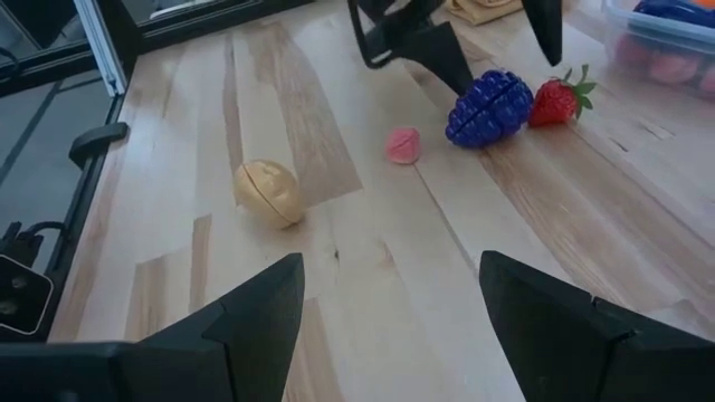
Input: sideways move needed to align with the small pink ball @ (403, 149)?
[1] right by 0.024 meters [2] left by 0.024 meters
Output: [1]
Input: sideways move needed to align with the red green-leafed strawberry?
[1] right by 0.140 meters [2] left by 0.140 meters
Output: [1]
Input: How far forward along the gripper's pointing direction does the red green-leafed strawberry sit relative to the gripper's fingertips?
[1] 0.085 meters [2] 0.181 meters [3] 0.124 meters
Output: [2]
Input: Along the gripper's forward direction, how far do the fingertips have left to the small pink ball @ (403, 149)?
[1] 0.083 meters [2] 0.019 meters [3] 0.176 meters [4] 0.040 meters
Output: [3]
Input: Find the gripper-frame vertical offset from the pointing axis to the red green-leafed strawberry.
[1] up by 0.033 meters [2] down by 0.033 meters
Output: [1]
